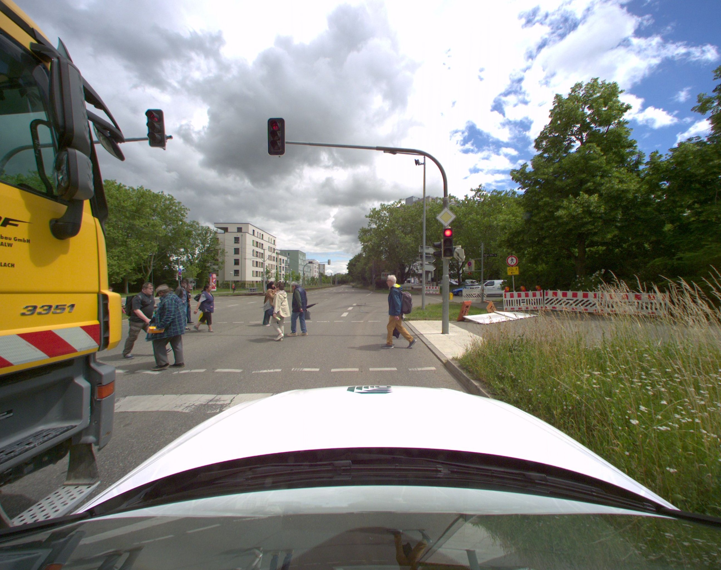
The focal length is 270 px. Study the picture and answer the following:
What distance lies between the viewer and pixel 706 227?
10425mm

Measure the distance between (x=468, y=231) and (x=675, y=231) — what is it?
23073mm

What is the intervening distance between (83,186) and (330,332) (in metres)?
7.31

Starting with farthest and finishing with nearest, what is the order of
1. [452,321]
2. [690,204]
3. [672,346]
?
[690,204]
[452,321]
[672,346]

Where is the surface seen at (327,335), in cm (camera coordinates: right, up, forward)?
(-114, -153, 802)

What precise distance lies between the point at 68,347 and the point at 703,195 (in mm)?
18526

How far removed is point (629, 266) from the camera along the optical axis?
12.5 metres

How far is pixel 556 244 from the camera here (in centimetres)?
1412

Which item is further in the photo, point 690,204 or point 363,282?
point 363,282

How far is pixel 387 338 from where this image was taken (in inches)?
260

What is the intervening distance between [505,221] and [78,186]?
70.4 feet

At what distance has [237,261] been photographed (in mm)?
71718

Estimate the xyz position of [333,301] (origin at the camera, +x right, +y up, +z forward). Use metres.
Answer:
(-2.67, -1.52, 22.69)

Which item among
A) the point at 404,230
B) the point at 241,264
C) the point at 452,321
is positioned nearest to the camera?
the point at 452,321

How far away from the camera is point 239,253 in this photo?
71.4m

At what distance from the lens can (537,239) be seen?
18.1 m

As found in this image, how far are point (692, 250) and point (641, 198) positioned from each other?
3014 mm

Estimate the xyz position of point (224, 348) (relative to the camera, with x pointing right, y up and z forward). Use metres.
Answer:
(-3.48, -1.58, 6.64)

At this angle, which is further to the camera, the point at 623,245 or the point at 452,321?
the point at 623,245

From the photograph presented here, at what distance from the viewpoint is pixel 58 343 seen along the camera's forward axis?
1459mm

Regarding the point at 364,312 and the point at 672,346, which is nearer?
the point at 672,346

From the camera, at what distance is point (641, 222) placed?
12.3 m

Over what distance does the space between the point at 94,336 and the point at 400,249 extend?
40.9m
